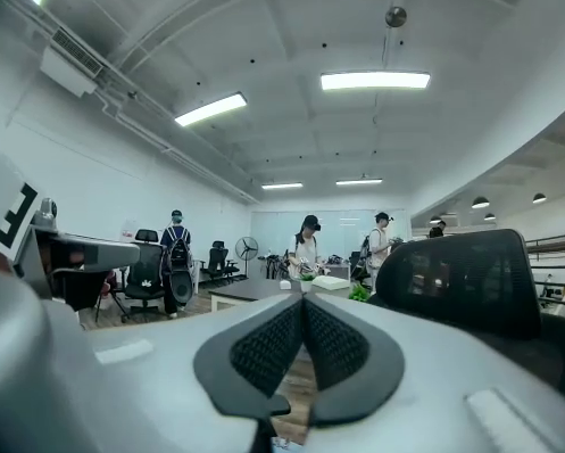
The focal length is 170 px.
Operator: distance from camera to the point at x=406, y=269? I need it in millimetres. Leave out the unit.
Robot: 335
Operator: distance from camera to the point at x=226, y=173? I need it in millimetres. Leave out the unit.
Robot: 5053
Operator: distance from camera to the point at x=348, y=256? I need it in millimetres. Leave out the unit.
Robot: 5097
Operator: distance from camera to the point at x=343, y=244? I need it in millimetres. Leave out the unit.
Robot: 5210
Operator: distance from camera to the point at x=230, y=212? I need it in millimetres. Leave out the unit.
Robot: 5677
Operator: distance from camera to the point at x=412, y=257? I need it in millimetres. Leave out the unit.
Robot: 331
